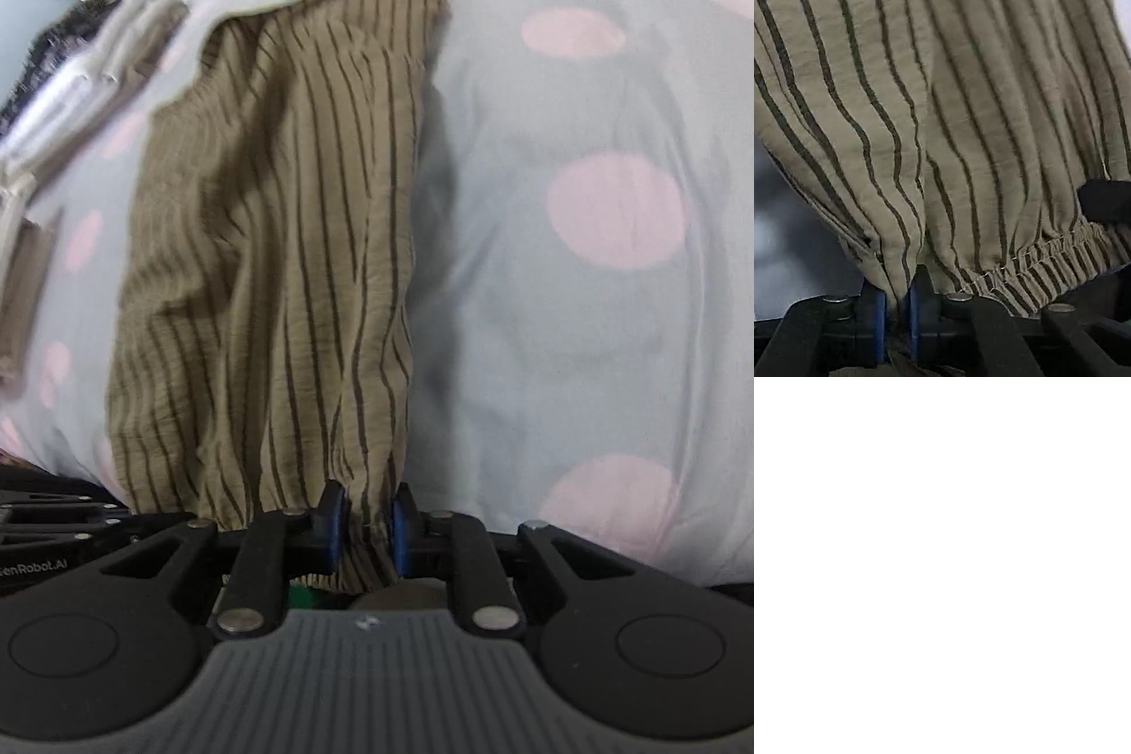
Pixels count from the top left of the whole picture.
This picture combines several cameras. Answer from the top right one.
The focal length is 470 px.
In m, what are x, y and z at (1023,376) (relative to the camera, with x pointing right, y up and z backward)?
(0.014, -0.031, -0.072)

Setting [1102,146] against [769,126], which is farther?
[1102,146]

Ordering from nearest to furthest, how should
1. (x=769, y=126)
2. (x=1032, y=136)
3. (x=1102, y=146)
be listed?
(x=769, y=126) < (x=1032, y=136) < (x=1102, y=146)

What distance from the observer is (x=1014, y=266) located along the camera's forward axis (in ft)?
0.681

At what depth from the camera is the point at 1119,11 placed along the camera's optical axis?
1.094ft

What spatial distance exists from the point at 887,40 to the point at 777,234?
0.267 feet

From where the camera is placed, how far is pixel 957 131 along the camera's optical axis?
20.1cm

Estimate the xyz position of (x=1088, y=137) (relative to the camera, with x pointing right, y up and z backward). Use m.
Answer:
(0.079, 0.027, -0.244)

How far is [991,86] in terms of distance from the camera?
0.201 meters

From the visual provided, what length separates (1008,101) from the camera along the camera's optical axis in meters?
0.203

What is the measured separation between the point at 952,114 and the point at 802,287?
0.310 feet

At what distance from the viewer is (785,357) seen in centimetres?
7.4

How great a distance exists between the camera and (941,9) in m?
0.191

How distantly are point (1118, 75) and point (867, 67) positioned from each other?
15.4 cm

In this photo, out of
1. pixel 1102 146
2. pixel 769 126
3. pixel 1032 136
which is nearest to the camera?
pixel 769 126

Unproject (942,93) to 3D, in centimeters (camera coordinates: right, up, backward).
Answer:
(0.0, 4.0, -19.7)

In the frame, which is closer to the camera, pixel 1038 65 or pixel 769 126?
pixel 769 126

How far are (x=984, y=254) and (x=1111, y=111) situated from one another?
112mm

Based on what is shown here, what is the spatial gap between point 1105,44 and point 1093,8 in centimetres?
2.1

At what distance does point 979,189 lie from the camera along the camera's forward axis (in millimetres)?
206

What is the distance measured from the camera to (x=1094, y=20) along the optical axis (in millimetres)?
237

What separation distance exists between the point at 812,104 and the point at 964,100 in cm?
8.0
